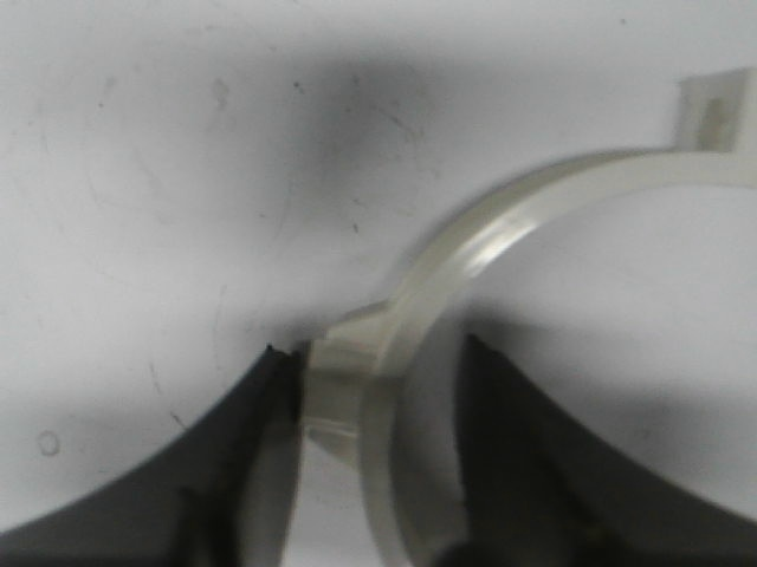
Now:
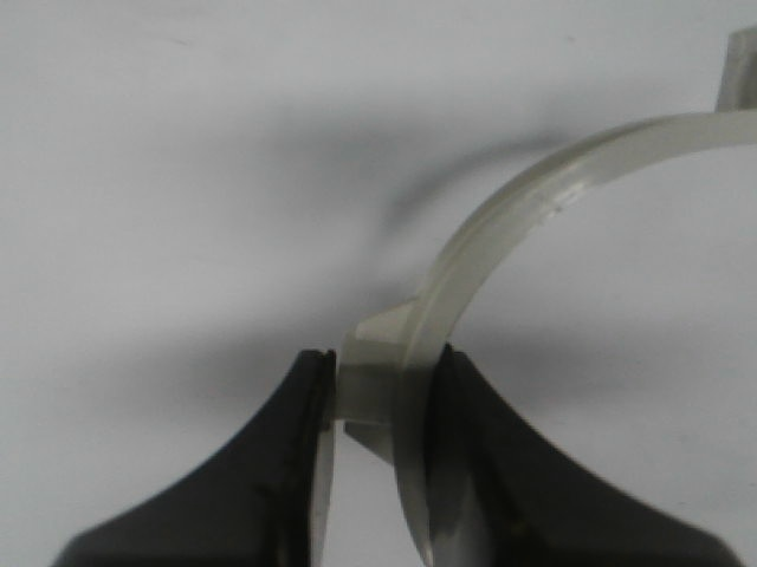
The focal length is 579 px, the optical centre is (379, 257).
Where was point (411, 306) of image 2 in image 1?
moved
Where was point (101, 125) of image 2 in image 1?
out of view
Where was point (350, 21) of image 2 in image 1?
out of view
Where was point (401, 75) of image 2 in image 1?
out of view
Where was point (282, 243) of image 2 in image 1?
out of view
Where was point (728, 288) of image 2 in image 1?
out of view
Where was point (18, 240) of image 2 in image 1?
out of view
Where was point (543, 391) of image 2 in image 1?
out of view
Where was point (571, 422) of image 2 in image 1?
out of view
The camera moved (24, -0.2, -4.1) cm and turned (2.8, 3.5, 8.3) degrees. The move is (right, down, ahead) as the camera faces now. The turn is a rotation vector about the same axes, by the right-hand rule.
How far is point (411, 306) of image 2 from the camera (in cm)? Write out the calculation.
Same point in image 1: it moved, so can't triangulate
Estimated depth: about 12.1 cm
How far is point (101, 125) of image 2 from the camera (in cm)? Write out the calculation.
Same point in image 1: out of view, so can't triangulate
Estimated depth: about 17.9 cm
